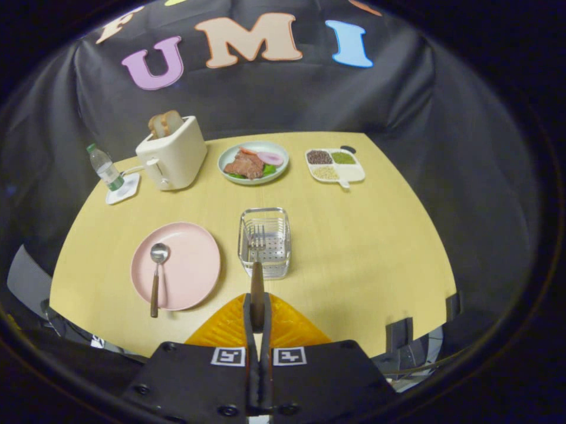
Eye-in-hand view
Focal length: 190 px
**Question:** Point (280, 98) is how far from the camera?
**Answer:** 659 mm.

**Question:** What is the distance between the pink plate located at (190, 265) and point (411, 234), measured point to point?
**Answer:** 508 mm.

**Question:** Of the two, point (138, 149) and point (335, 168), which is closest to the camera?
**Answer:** Point (138, 149).

